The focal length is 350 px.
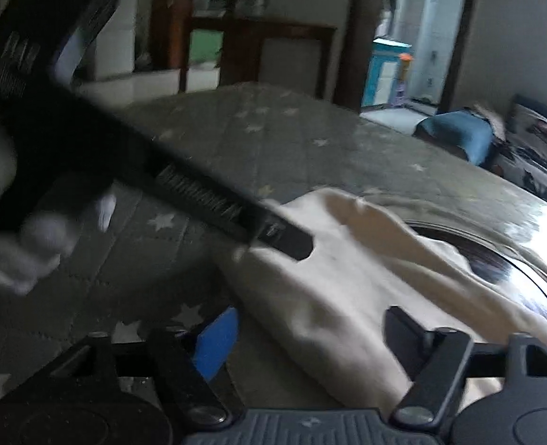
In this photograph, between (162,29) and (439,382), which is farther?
(162,29)

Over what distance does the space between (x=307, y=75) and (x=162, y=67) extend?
2.63m

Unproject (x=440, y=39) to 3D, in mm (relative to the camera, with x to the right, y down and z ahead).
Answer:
(2028, -2325, 3653)

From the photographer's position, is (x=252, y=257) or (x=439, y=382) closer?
(x=439, y=382)

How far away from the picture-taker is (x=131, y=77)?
12.971 ft

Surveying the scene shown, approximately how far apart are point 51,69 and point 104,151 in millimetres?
40

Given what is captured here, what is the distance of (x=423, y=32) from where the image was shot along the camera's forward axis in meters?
3.57

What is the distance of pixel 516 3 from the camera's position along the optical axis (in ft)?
4.35

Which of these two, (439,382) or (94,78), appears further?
(94,78)

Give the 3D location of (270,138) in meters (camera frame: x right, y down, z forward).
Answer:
(-0.005, -0.117, 0.489)

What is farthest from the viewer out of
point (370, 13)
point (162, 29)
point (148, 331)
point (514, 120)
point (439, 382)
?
point (162, 29)

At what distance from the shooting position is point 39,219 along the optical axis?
13.4cm

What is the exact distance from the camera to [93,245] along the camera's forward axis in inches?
10.49

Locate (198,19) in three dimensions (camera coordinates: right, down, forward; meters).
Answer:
(-0.582, -1.470, 2.241)

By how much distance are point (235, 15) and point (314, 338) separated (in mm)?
2673

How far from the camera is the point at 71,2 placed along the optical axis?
0.314ft

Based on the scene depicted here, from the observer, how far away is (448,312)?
230mm

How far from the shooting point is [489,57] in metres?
1.58

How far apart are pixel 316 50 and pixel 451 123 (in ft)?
4.98

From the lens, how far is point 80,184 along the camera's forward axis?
128 millimetres

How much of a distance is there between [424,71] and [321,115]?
419.4cm

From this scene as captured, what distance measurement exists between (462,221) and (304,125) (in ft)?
0.98

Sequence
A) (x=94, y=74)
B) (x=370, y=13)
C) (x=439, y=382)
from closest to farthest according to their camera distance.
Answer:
(x=439, y=382)
(x=370, y=13)
(x=94, y=74)
